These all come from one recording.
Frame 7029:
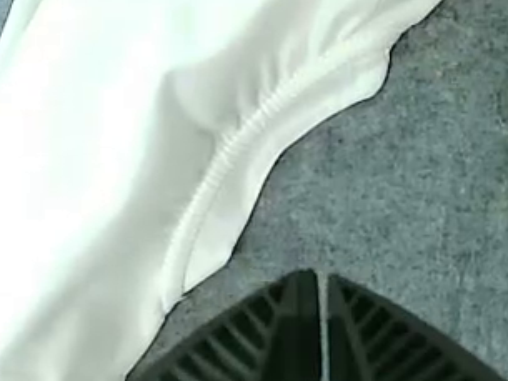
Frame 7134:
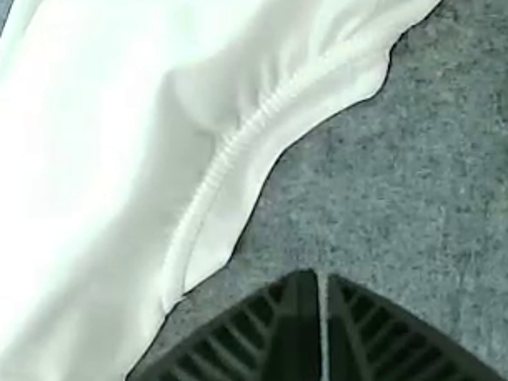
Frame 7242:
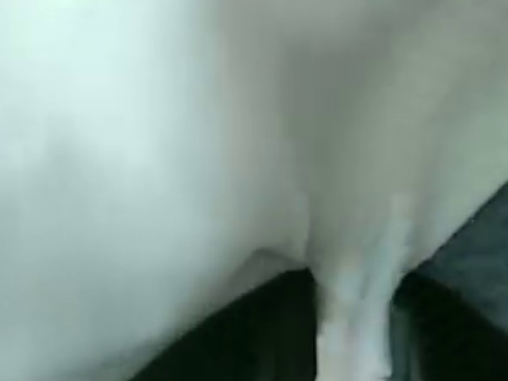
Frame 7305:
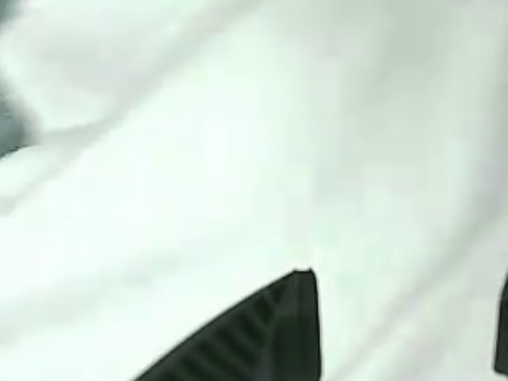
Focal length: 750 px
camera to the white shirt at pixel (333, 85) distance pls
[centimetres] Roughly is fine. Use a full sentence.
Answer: From where the picture was taken, the white shirt at pixel (333, 85) is about 27 cm away.
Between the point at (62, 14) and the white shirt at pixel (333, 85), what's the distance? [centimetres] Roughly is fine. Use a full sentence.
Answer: The point at (62, 14) and the white shirt at pixel (333, 85) are 11 cm apart.
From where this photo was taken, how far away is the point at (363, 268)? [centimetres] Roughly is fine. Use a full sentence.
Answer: The estimated depth of the point at (363, 268) from the camera is 27 cm.
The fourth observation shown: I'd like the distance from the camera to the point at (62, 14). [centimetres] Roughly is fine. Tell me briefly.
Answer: The depth of the point at (62, 14) is 30 cm.
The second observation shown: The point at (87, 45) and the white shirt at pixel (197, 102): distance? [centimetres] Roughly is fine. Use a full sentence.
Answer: The distance separating the point at (87, 45) and the white shirt at pixel (197, 102) is roughly 4 cm.
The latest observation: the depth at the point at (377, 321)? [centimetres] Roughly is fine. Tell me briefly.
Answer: The depth of the point at (377, 321) is 27 cm.
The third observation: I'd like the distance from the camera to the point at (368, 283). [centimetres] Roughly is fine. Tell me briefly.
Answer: The point at (368, 283) is at a depth of 13 cm.
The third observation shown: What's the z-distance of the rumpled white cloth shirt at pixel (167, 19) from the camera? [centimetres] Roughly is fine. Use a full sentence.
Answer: From where the picture was taken, the rumpled white cloth shirt at pixel (167, 19) is about 12 cm away.
